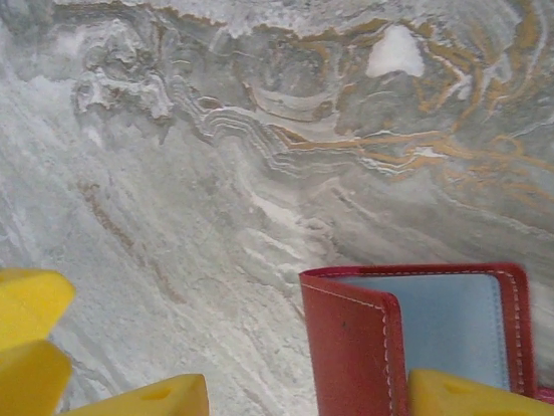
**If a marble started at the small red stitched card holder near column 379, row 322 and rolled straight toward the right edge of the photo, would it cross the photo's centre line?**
no

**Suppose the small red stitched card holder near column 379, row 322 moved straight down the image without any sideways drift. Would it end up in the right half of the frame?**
yes

